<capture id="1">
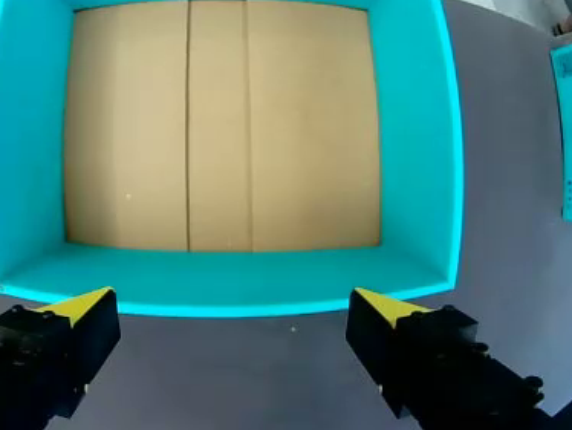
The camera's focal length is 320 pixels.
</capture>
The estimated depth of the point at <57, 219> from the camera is 28.6 cm.
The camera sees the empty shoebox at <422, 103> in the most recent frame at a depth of 25.4 cm.
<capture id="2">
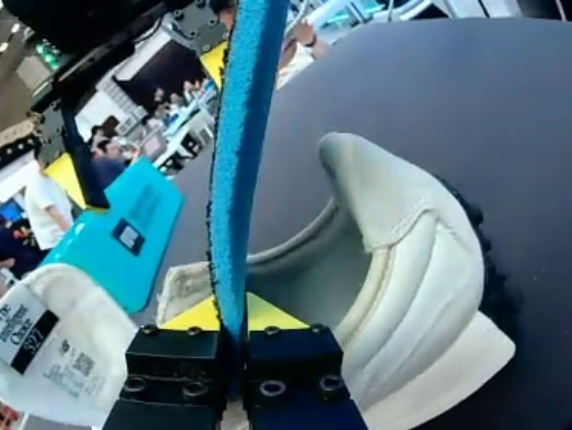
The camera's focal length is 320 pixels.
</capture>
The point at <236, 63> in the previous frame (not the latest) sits 31.0 cm from the camera.
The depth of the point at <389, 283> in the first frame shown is 24.4 cm.
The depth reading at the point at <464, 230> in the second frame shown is 10.7 cm.
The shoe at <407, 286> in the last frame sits 10.1 cm from the camera.
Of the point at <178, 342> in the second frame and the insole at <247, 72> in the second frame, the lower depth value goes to the insole at <247, 72> in the second frame.
